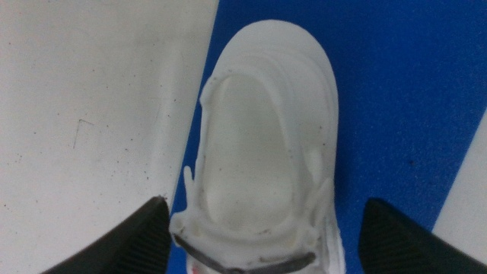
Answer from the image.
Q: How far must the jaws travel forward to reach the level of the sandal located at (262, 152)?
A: 21 millimetres
